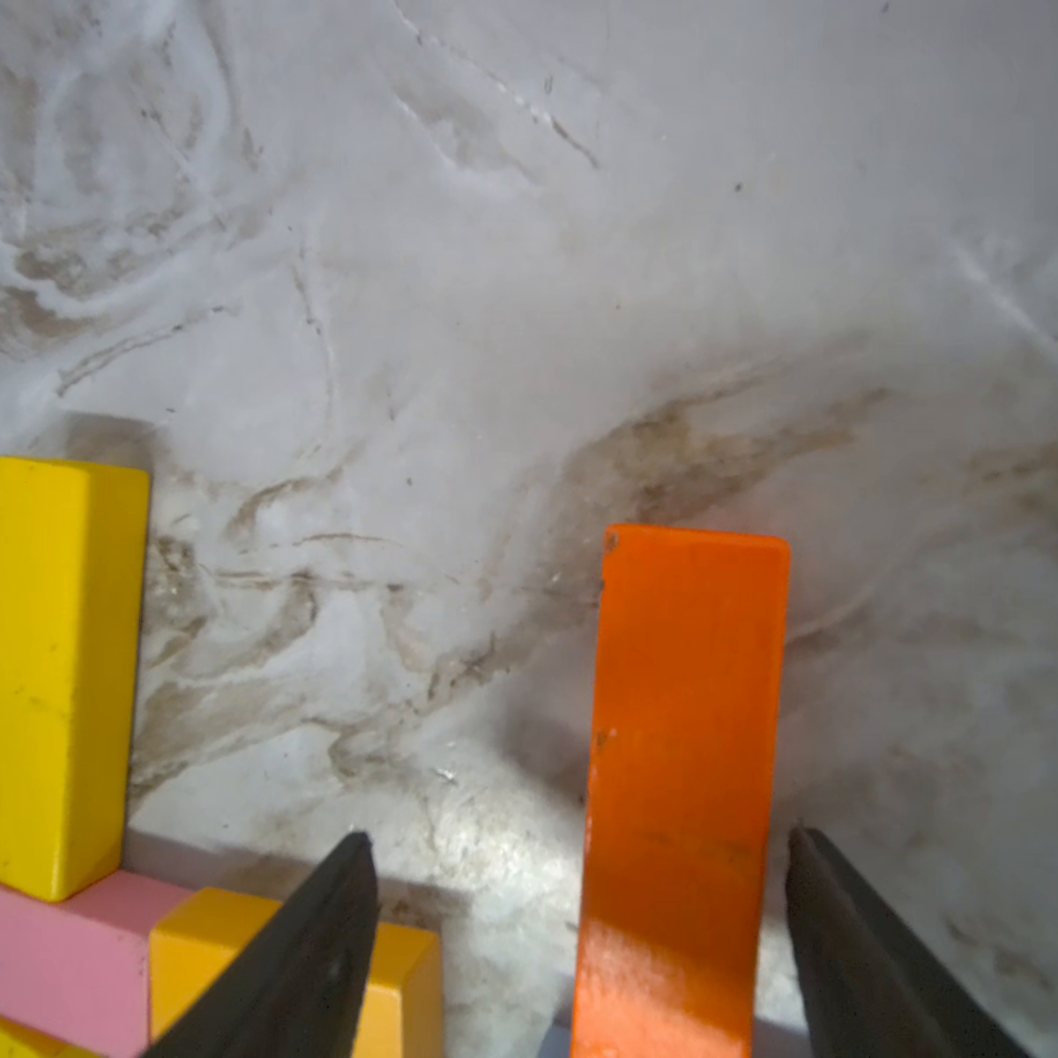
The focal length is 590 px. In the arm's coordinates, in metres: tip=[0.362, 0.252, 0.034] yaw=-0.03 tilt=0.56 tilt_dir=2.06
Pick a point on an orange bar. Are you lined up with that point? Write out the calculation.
Orange bar: pixel (686, 732)
Going straight down, the gripper lands at: (591, 858)
Gap right in the picture ≈ 0.015 m
Gap up in the picture ≈ 0.021 m
Picture right, in the arm's axes = (cos(yaw), sin(yaw)) = (cos(-0.03), sin(-0.03)) = (1.000, -0.030)
Picture up, in the arm's axes = (-sin(yaw), cos(yaw)) = (0.030, 1.000)
Move = gap right × picture right + gap up × picture up = 0.015 × (1.000, -0.030) + 0.021 × (0.030, 1.000) = (0.016, 0.021) m
New position = tip + move = (0.362, 0.252) + (0.016, 0.021) = (0.378, 0.273) m
Distance to move = √(0.016² + 0.021²) = 0.026 m
Lined up (within 0.02 m)? 0.026 ≥ 0.02, so no
